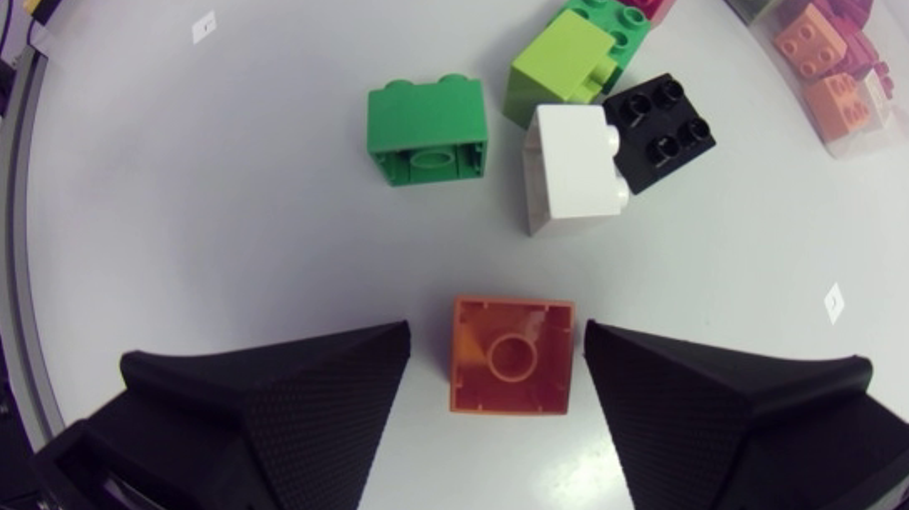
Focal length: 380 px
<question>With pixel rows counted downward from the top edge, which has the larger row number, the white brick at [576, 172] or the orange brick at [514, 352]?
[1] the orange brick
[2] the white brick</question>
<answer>1</answer>
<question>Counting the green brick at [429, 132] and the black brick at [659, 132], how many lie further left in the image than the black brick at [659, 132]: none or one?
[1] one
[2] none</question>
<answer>1</answer>
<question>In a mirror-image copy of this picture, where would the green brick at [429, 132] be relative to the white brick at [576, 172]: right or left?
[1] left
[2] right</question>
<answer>2</answer>
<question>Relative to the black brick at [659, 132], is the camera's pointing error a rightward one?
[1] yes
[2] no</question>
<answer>2</answer>
